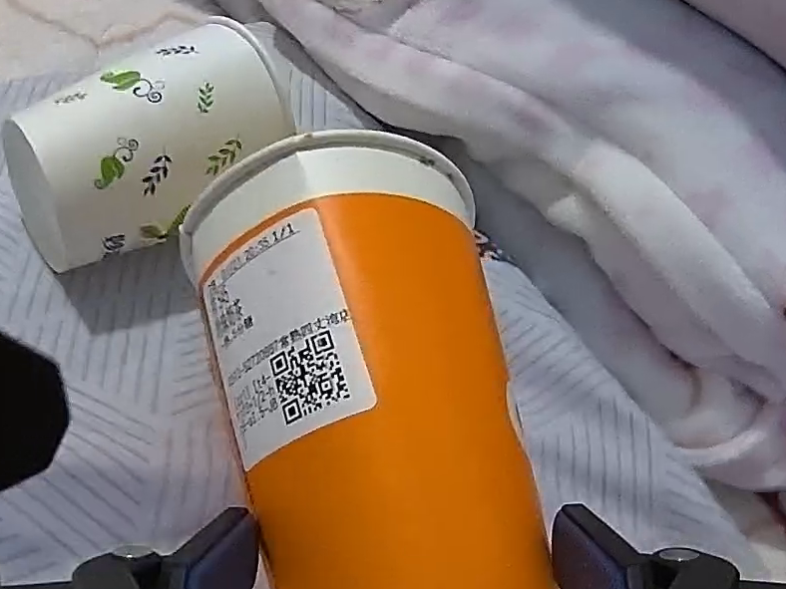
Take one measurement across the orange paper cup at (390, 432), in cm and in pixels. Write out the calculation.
Actual span: about 5.5 cm
Edges: (241, 466), (512, 405)
Span in pixels = sqrt((512 - 241)^2 + (466 - 405)^2) = 278 px
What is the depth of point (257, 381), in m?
0.141
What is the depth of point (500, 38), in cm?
24.9
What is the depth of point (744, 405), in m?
0.237
